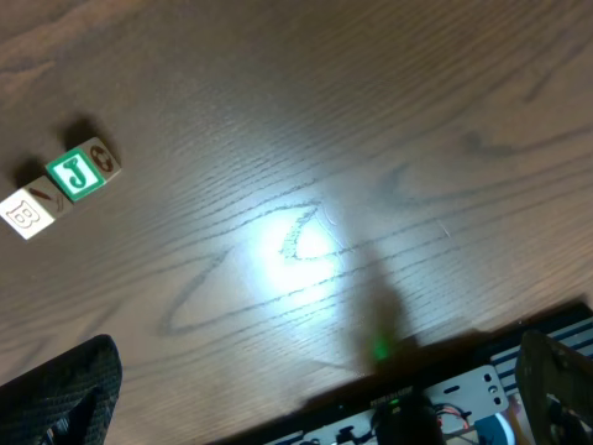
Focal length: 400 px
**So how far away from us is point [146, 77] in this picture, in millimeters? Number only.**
281

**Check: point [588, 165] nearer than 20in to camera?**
yes

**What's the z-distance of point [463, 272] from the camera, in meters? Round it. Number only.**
0.35

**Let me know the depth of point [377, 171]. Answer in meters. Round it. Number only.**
0.31

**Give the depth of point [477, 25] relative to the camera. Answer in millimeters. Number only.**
268

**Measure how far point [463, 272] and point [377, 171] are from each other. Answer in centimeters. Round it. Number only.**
13

